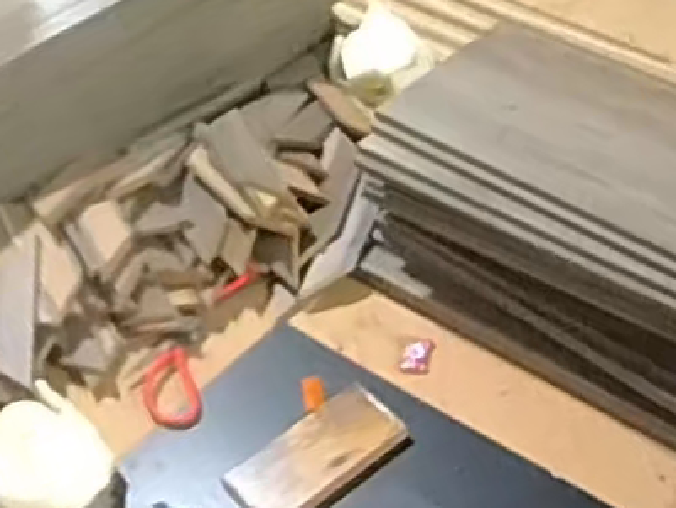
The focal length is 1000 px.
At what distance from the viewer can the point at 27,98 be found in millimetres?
1129

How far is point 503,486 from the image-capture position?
85.8cm

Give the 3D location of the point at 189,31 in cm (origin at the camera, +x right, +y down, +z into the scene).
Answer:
(-15.6, -24.7, 122.1)

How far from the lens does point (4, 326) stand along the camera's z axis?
3.282 ft

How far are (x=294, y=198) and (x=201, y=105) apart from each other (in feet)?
0.81

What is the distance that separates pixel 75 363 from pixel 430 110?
41.7cm

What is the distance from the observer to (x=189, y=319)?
104.5 cm

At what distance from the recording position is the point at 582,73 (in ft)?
3.19

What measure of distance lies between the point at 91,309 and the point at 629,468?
0.54 m

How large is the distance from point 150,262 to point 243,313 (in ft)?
0.34

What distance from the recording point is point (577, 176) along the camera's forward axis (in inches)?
34.84

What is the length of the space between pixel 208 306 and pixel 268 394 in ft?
0.41

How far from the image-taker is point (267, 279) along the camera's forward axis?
3.500 feet

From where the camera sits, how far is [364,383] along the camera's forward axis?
964mm

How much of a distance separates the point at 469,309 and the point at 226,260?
25.2 centimetres

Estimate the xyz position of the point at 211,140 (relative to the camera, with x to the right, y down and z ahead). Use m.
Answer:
(-0.126, -0.118, 1.143)

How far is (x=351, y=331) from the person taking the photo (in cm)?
102.3

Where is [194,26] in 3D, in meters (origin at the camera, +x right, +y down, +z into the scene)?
(-0.151, -0.254, 1.224)
